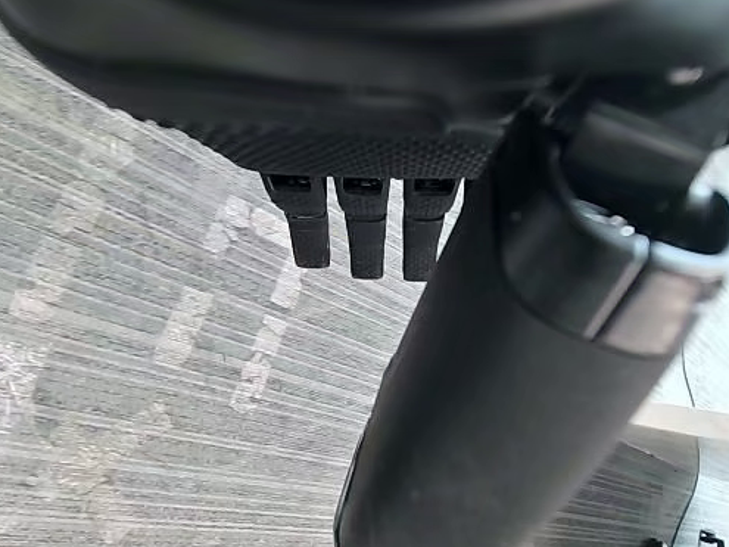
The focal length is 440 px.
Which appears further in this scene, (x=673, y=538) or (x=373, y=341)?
(x=673, y=538)

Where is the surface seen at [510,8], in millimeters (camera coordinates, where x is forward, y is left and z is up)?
(41, -13, 24)

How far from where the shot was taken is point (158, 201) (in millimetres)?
587

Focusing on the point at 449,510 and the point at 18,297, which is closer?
the point at 449,510

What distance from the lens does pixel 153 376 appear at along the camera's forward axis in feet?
1.908

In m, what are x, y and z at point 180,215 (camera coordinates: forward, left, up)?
(0.602, 0.238, 0.073)

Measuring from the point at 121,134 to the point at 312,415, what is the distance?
1.518ft

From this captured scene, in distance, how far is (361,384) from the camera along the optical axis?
0.752 m

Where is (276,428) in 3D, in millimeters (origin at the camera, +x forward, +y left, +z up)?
(666, 133, -236)

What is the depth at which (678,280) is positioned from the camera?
42 mm

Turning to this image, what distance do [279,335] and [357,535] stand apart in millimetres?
622

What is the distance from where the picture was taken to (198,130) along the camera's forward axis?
0.225ft

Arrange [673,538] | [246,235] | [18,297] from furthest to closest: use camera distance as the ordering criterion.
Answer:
[673,538] > [246,235] > [18,297]

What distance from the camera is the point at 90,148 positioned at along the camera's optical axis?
54.9 centimetres

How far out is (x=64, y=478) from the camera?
20.60 inches

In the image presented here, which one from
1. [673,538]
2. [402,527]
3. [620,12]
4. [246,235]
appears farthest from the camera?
[673,538]

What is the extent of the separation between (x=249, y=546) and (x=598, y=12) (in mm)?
749

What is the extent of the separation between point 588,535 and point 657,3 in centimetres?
142.9

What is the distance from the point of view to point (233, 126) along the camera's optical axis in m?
0.062

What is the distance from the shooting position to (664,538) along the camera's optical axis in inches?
53.57

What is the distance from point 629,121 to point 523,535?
56 millimetres

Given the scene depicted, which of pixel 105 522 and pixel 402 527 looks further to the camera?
pixel 105 522

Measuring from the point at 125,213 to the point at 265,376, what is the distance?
28.4cm
